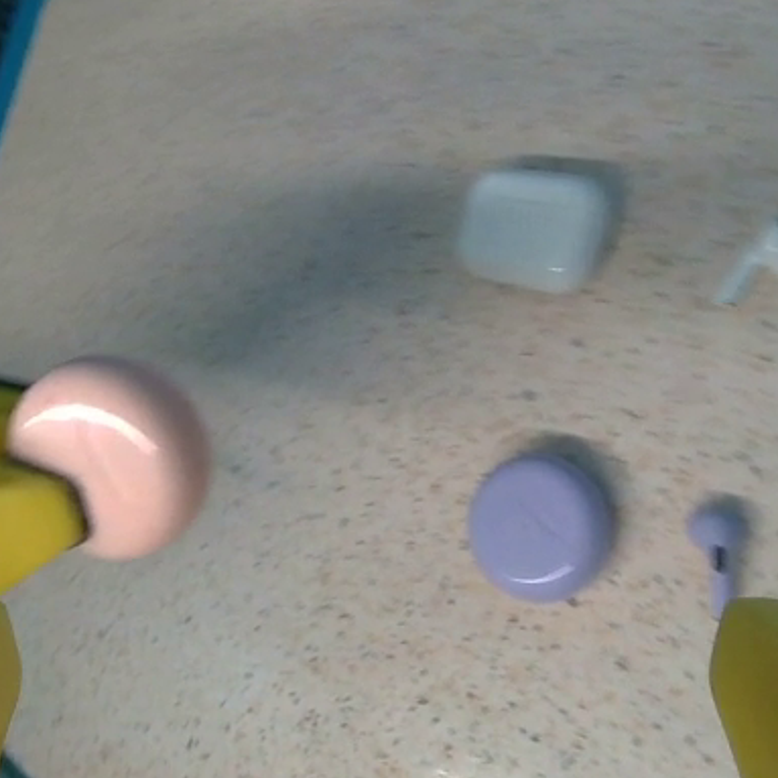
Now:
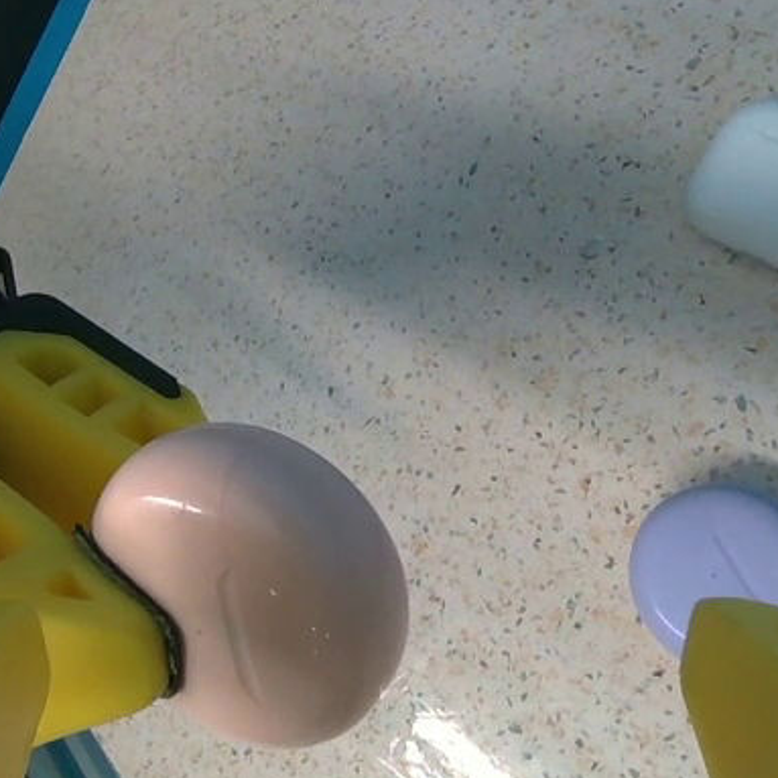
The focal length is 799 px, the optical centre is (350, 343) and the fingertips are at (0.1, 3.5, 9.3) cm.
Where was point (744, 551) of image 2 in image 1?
[542, 503]
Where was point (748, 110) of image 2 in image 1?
[485, 180]
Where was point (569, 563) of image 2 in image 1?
[435, 554]
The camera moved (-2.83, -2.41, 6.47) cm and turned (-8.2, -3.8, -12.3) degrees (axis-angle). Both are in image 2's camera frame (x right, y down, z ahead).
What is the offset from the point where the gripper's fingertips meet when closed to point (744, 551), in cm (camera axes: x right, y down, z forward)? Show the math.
In image 1: (542, 503)
Lens distortion: small
Without the rotation = (542, 503) rotated by (8.2, 3.8, 12.3) degrees = (567, 432)
Shift in x = 567 - 744 = -177 px
Pixels from centre = 567 - 350 = 217 px
Depth = (focal length · move right - pixels from centre · move ahead) / shift = (799 · (-2.83) - 217 · 6.47) / (-177) = (-2261.17 - 1403.99) / (-177) = -3665.16 / (-177) = 20.7 cm
Right of the camera = (x - centre x) · depth / focal length = (744 - 350) · 20.7 / 799 = 10.2 cm
Down from the camera = (y - centre y) · depth / focal length = (551 - 343) · 20.7 / 799 = 5.4 cm
Offset = (right, down, depth) - fingertips = (10.2, 5.4, 20.7) - (0.1, 3.5, 9.3) = (10.1, 1.9, 11.4) cm
If I closed now, would that point be between the fingertips? no
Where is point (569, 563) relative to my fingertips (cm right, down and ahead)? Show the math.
In image 1: (435, 554)
Lens distortion: small
Without the rotation = (435, 554) rotated by (8.2, 3.8, 12.3) degrees = (451, 456)
Shift in x = 451 - 569 = -118 px
Pixels from centre = 451 - 350 = 101 px
Depth = (focal length · move right - pixels from centre · move ahead) / shift = (799 · (-2.83) - 101 · 6.47) / (-118) = (-2261.17 - 653.47) / (-118) = -2914.64 / (-118) = 24.7 cm
Right of the camera = (x - centre x) · depth / focal length = (569 - 350) · 24.7 / 799 = 6.8 cm
Down from the camera = (y - centre y) · depth / focal length = (563 - 343) · 24.7 / 799 = 6.8 cm
Offset = (right, down, depth) - fingertips = (6.8, 6.8, 24.7) - (0.1, 3.5, 9.3) = (6.7, 3.3, 15.4) cm
If I closed now, would that point be between the fingertips? no
